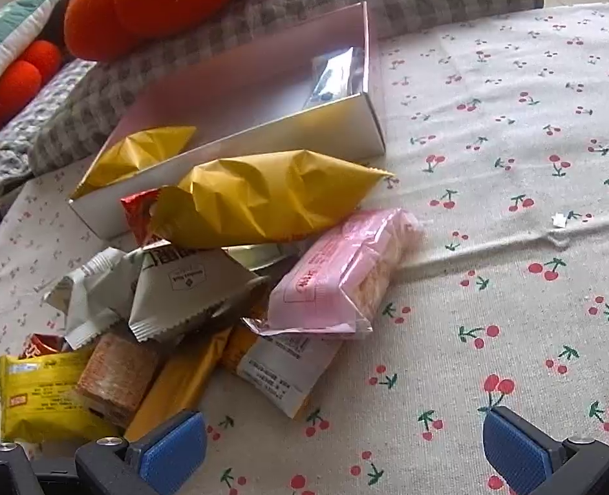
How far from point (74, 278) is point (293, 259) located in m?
0.128

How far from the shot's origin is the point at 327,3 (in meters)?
0.450

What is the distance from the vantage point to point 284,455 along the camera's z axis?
0.619ft

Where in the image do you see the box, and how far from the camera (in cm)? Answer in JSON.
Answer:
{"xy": [240, 136], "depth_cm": 30.6}

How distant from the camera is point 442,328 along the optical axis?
20.3 cm

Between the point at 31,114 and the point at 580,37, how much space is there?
769mm

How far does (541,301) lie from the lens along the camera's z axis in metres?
0.192

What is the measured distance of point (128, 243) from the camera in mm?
371

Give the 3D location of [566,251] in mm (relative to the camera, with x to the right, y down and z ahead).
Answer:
(123, 0, 205)

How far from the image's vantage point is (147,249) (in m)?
0.233

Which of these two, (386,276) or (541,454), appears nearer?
(541,454)

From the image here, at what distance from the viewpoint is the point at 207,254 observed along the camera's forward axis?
24.1 centimetres

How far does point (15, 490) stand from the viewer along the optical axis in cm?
6.8

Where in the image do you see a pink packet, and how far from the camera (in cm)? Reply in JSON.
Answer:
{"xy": [346, 278], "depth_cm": 19.0}

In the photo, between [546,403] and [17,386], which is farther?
[17,386]

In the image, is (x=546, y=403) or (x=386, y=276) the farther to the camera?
(x=386, y=276)

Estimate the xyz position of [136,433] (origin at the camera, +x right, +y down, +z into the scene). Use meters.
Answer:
(-0.083, 0.087, 0.211)

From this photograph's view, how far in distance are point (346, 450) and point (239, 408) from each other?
0.192 ft

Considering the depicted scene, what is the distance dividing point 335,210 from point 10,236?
0.459 m
